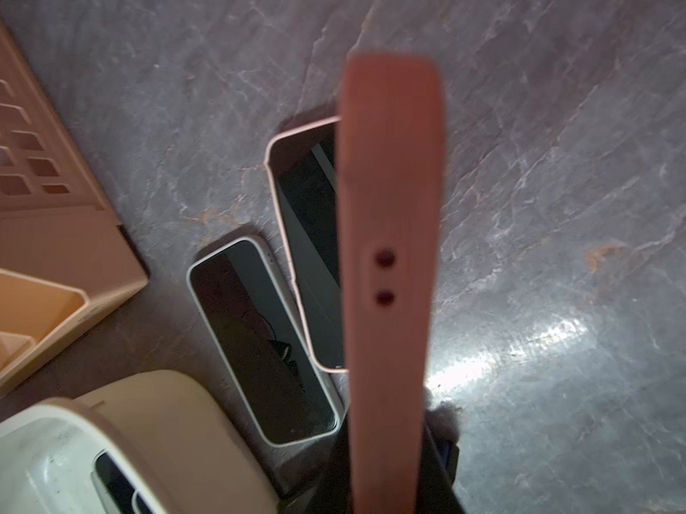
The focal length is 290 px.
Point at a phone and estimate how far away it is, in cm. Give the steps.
Location: (240, 293)
Endpoints: (220, 248), (309, 440)
Size in pixels = √((309 - 220)² + (440 - 248)²) = 212 px
Actual size ≈ 15.2 cm
Depth = focal length × actual size / size in pixels = 290 × 15.2 / 212 = 20.8 cm
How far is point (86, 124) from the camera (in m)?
0.230
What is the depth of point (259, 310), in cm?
21.4
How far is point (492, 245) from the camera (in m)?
0.170
